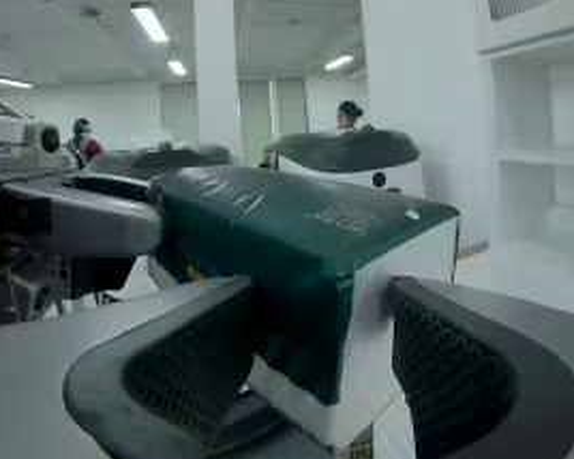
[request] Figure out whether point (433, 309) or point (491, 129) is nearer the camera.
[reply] point (433, 309)
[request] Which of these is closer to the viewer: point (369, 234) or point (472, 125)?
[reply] point (369, 234)
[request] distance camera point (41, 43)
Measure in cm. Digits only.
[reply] 336.7
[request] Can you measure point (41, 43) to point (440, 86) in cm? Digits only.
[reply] 484.3
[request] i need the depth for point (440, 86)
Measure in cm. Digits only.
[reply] 112.0
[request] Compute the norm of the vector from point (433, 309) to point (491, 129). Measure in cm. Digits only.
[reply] 75.5
